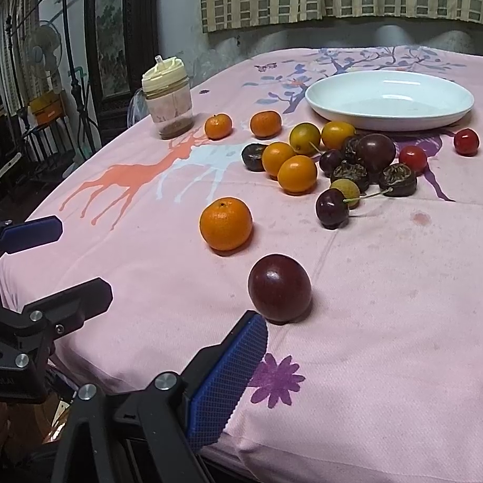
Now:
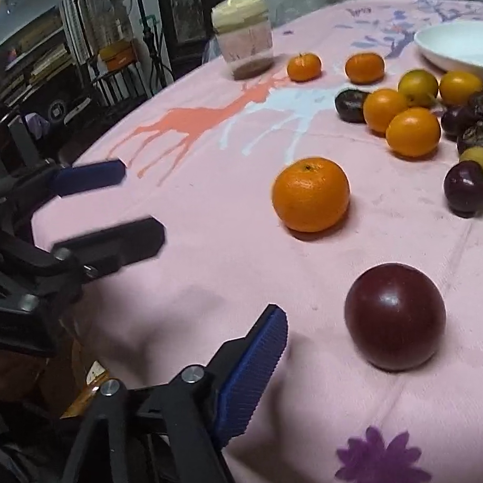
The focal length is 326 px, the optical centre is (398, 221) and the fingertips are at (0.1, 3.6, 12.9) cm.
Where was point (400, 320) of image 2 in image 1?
[280, 288]
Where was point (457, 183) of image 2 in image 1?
[323, 206]
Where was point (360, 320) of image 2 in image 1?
[256, 292]
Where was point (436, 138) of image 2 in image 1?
[313, 176]
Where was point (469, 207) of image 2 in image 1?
[333, 221]
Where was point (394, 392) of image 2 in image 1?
[281, 334]
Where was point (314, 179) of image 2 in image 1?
[226, 211]
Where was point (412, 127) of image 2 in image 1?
[294, 170]
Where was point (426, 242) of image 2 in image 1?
[304, 248]
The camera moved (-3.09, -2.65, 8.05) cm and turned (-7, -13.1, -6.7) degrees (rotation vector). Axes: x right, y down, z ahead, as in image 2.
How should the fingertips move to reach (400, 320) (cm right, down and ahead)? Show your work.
Same point in image 1: (280, 288)
Lens distortion: small
Without the rotation = (280, 288) rotated by (7, 13.1, 6.7) degrees = (356, 236)
Parallax in y = 236 - 320 = -84 px
Pixels from centre = 236 - 221 = 15 px
Depth = (focal length · move down - pixels from centre · move ahead) / parallax = (326 · (-2.65) - 15 · 8.05) / (-84) = (-863.9 - 120.75) / (-84) = -984.65 / (-84) = 11.7 cm
Right of the camera = (x - centre x) · depth / focal length = (400 - 398) · 11.7 / 326 = 0.1 cm
Down from the camera = (y - centre y) · depth / focal length = (320 - 221) · 11.7 / 326 = 3.6 cm
Offset = (right, down, depth) - fingertips = (0.1, 3.6, 11.7) - (0.1, 3.6, 12.9) = (0.0, 0.0, -1.2) cm
Would closing now pinch that exact spot? yes
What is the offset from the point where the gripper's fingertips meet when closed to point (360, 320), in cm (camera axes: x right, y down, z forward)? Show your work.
Same point in image 1: (256, 292)
Lens distortion: large, but it has little effect on this depth
Without the rotation = (256, 292) rotated by (7, 13.1, 6.7) degrees = (335, 236)
Parallax in y = 236 - 320 = -84 px
Pixels from centre = 236 - 221 = 15 px
Depth = (focal length · move down - pixels from centre · move ahead) / parallax = (326 · (-2.65) - 15 · 8.05) / (-84) = (-863.9 - 120.75) / (-84) = -984.65 / (-84) = 11.7 cm
Right of the camera ≈ -1.4 cm
Down from the camera ≈ 3.7 cm
Offset = (right, down, depth) - fingertips = (-1.4, 3.7, 11.7) - (0.1, 3.6, 12.9) = (-1.5, 0.1, -1.2) cm
Would closing now pinch that exact spot? yes
